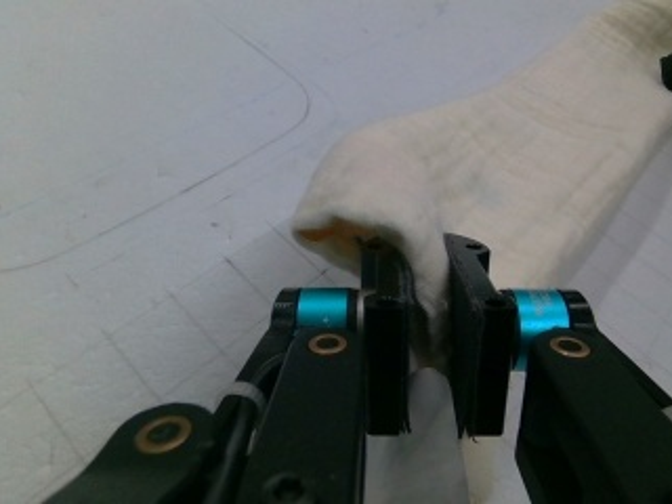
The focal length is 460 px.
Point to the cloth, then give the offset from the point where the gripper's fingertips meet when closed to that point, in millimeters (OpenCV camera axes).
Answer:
(519,158), offset (56, -46, 69)

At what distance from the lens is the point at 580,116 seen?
206mm

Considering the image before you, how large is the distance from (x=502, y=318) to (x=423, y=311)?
2.4cm

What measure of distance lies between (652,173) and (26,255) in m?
0.25

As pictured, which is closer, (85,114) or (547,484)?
(547,484)

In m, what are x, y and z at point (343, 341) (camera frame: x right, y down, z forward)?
(0.001, 0.014, 0.072)

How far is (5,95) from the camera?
0.605 ft

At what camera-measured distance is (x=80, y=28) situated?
0.21 metres

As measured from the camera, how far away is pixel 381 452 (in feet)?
0.32

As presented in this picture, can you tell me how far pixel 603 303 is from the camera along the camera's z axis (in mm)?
156

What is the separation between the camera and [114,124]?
0.595 ft

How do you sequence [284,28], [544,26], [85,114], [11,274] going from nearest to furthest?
[11,274]
[85,114]
[284,28]
[544,26]

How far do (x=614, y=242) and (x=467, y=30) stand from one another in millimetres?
156

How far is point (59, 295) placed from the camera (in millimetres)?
139

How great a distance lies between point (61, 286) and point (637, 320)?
0.19 m

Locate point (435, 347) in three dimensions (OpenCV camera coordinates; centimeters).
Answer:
(2.2, 2.1, 9.9)

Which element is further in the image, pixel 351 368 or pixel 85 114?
pixel 85 114

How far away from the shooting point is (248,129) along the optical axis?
189 millimetres
